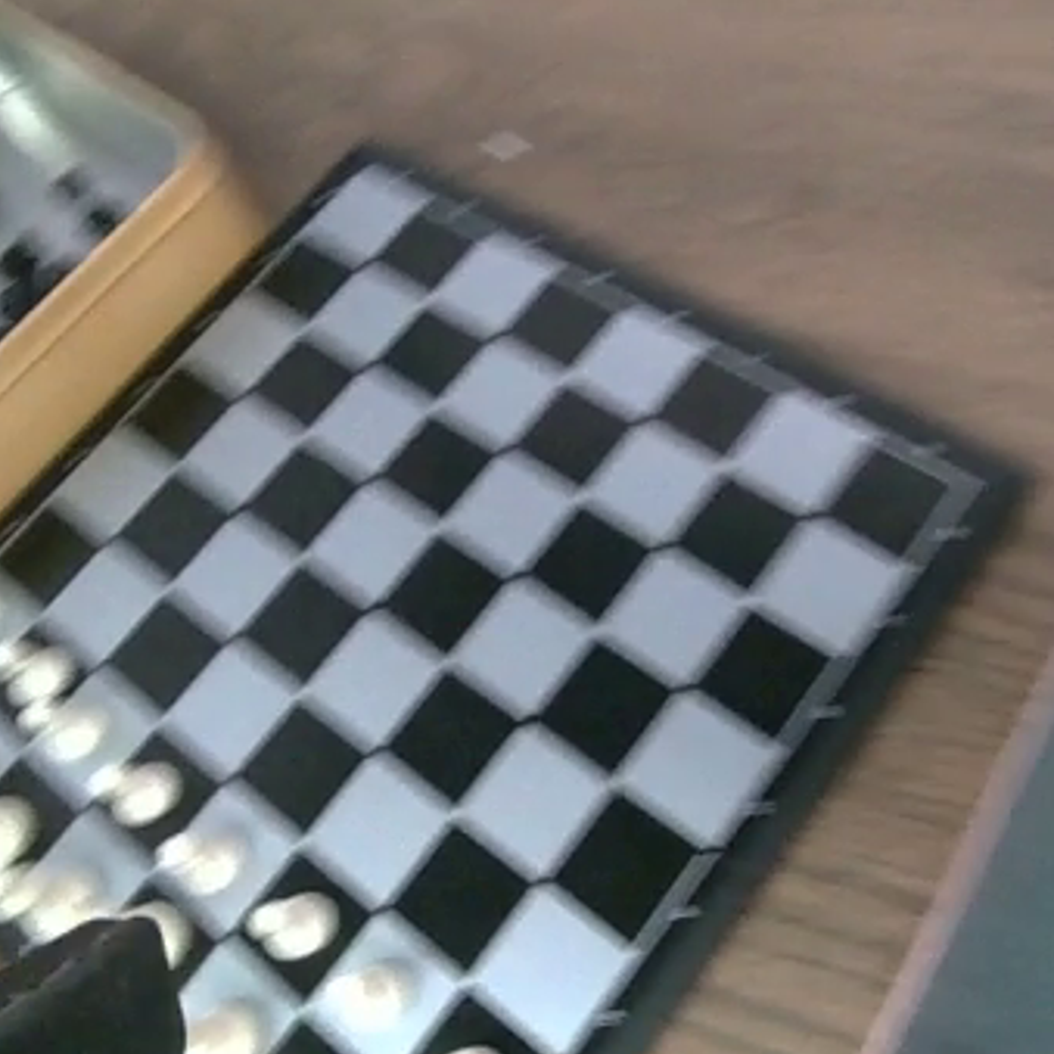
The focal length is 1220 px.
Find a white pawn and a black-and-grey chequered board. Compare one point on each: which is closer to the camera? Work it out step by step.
White pawn: pixel (296, 924), depth ~ 32.1 cm
Black-and-grey chequered board: pixel (505, 582), depth ~ 36.0 cm
Comparison: 32.1 < 36.0
Closer: white pawn
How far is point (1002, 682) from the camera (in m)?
0.34
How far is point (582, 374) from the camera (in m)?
0.39
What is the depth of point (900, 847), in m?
0.32
